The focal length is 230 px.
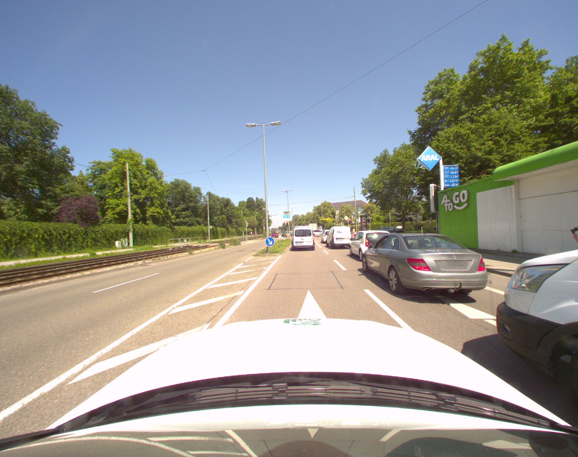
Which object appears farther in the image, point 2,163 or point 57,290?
point 2,163

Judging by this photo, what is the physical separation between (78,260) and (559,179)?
1080 inches

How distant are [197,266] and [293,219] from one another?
28817mm

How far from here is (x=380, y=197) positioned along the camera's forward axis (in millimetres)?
48323

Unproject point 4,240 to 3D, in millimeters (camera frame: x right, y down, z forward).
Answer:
(-20329, 845, 17637)

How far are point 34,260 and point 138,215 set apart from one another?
2099 cm

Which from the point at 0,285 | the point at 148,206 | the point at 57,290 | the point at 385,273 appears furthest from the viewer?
the point at 148,206

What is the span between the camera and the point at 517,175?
925cm

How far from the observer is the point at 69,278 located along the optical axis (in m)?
9.31

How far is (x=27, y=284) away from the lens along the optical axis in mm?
8642

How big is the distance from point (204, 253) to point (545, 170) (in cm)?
2090

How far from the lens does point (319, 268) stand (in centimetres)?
910

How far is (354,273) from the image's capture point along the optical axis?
797 cm

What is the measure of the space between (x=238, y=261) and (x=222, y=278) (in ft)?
14.6

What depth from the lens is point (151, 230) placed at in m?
34.5

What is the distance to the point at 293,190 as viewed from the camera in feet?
136

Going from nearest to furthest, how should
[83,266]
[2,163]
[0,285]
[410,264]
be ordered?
1. [410,264]
2. [0,285]
3. [83,266]
4. [2,163]

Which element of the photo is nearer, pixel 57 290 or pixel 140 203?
pixel 57 290

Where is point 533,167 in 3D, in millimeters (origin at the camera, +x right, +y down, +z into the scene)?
(9228, -2258, 8368)

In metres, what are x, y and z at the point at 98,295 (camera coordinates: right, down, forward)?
(-4.98, 1.75, 6.33)

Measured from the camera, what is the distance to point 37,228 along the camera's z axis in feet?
64.9

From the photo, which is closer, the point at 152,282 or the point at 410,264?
the point at 410,264

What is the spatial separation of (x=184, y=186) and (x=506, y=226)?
56.6 metres
